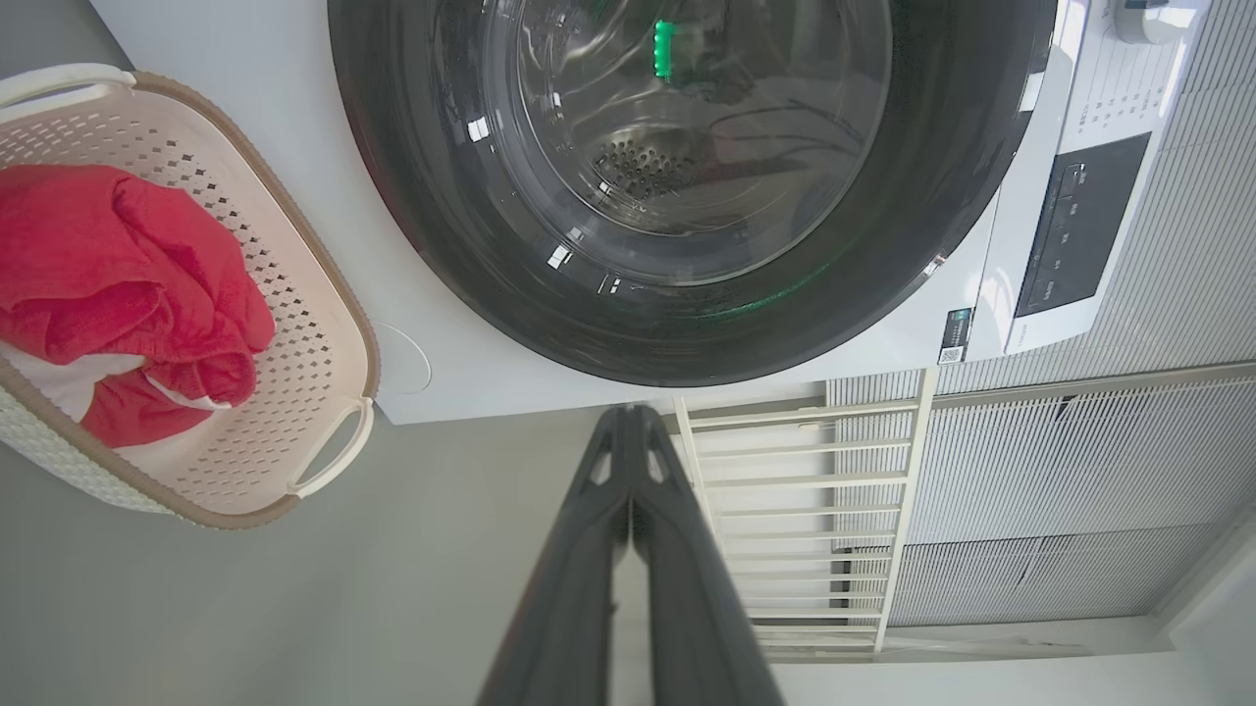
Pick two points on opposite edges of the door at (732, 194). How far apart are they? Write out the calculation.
True size ≈ 43.5 cm
Edges: (380, 194), (994, 194)
Size in the image = 994 - 380 = 614 px
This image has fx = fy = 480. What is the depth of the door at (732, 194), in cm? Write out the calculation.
Distance from the camera = focal length * true size / size in the image = 480 * 43.5 / 614 = 34.0 cm
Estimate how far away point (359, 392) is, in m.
0.426
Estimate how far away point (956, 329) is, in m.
0.431
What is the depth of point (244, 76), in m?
0.361
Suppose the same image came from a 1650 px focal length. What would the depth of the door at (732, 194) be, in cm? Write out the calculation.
Distance from the camera = focal length * true size / size in the image = 1650 * 43.5 / 614 = 116.9 cm
